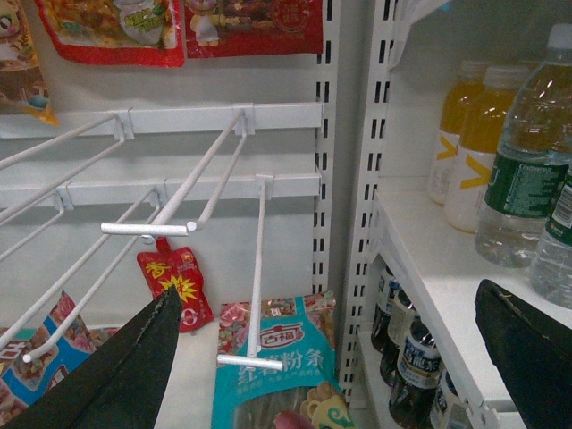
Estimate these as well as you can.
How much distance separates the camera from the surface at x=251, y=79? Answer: approximately 44.5 cm
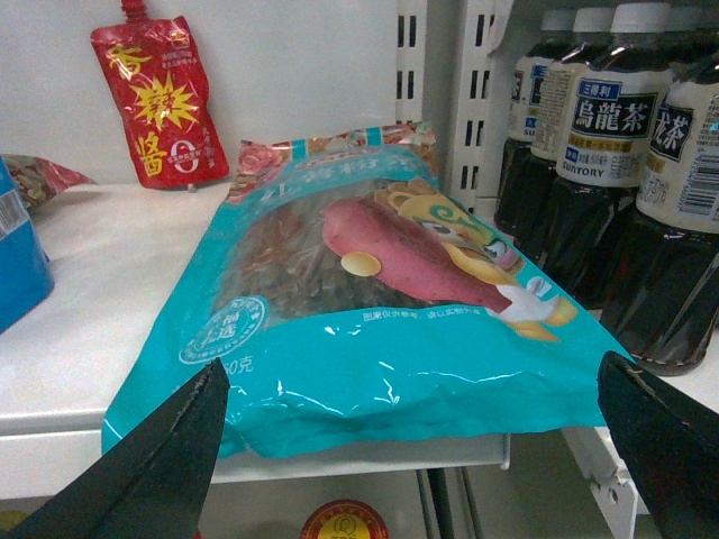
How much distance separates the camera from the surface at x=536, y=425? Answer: approximately 17.0 cm
